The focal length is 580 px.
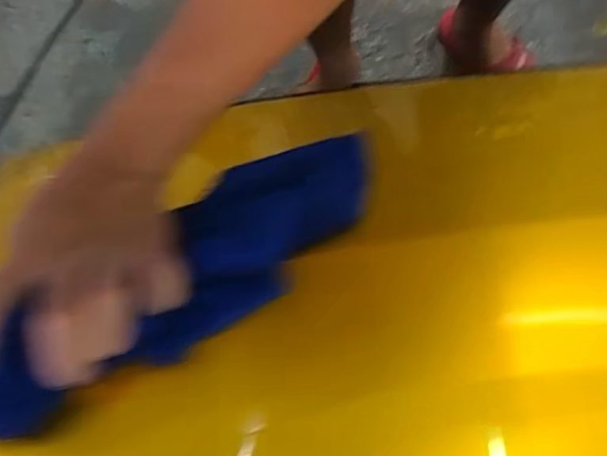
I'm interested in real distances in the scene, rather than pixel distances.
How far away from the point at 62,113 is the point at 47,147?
8.2 centimetres

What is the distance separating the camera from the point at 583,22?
1188mm

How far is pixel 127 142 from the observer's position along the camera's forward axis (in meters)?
0.358

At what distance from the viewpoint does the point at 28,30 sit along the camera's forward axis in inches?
48.06

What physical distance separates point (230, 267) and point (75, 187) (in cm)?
10.8

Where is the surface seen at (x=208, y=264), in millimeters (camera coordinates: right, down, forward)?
(-55, 21, 333)

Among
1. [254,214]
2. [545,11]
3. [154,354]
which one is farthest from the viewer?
[545,11]

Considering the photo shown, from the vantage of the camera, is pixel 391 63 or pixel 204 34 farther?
pixel 391 63

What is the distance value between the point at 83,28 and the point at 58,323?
110.8 centimetres

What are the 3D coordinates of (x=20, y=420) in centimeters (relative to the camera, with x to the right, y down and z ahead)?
(-14.2, 9.6, 29.4)

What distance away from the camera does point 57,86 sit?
1.170m

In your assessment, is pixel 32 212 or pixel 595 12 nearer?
pixel 32 212

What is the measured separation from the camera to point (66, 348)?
0.292 m

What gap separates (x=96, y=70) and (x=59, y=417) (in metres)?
1.036

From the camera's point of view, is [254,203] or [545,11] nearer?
[254,203]

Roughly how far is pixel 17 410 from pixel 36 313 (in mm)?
50

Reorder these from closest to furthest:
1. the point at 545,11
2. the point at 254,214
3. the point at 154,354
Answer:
the point at 154,354
the point at 254,214
the point at 545,11

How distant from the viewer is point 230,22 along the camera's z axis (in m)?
0.330

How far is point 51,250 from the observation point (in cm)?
31.8

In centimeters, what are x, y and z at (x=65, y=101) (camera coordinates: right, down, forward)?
(-48.7, -25.8, 116.2)

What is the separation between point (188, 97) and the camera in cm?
33.0

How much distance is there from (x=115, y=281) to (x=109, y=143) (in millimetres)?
104

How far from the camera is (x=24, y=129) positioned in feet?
3.705
